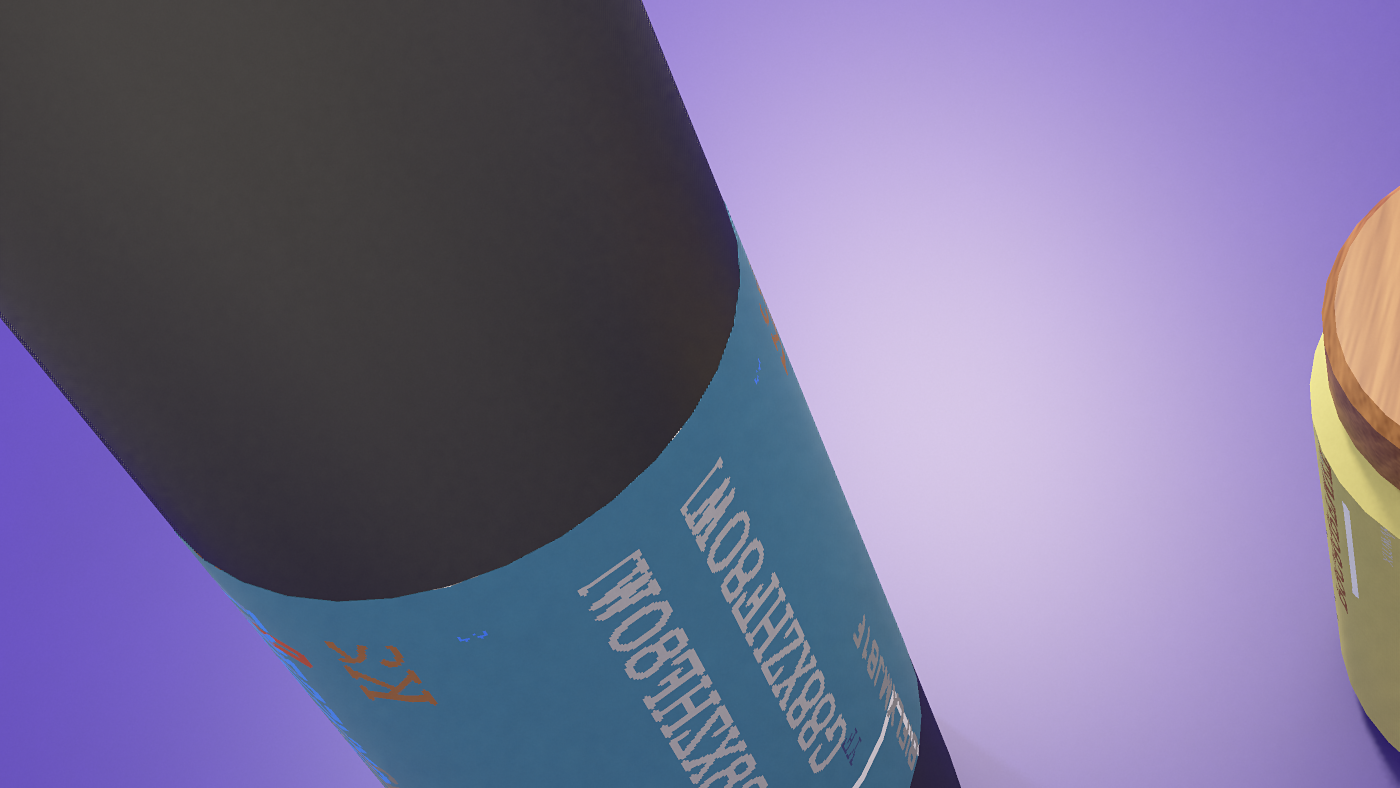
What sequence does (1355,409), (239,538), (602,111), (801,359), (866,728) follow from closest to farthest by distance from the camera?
(602,111)
(239,538)
(1355,409)
(866,728)
(801,359)

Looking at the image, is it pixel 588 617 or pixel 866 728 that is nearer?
pixel 588 617

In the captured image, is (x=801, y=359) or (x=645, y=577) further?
(x=801, y=359)

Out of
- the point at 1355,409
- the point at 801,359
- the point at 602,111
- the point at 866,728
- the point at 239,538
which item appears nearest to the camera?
the point at 602,111

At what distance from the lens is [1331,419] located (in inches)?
13.29

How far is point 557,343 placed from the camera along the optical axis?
0.250m

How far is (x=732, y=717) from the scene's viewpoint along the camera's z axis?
0.310 meters

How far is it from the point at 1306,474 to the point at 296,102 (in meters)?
0.272

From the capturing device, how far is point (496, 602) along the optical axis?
27.3 centimetres

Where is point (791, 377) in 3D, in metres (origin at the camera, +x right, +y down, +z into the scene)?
(0.013, -0.002, 0.312)

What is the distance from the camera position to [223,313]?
230mm

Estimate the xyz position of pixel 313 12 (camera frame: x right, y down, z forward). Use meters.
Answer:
(-0.038, -0.037, 0.211)

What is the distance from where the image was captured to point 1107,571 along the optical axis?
1.400 ft

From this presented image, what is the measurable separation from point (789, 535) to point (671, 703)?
2.9 centimetres

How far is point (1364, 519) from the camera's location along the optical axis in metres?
0.331

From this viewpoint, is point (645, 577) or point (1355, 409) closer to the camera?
point (645, 577)

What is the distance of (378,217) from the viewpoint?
8.88 inches

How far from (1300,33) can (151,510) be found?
0.964 feet

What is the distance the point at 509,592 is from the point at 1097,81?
0.286 meters

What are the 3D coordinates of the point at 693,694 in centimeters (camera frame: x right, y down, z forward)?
(-0.1, 4.2, 30.2)

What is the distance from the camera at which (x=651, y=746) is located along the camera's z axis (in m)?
0.305

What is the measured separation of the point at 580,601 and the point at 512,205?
6.4 cm

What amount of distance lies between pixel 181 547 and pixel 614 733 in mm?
233
